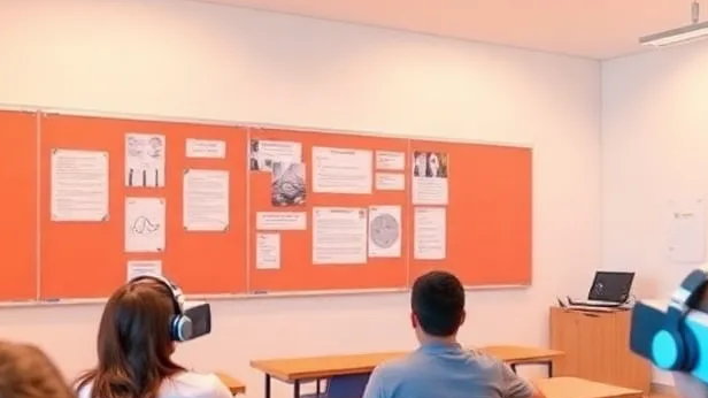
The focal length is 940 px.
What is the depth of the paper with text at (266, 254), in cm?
653.5
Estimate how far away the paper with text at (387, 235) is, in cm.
705.5
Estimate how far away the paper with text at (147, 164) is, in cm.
606.6
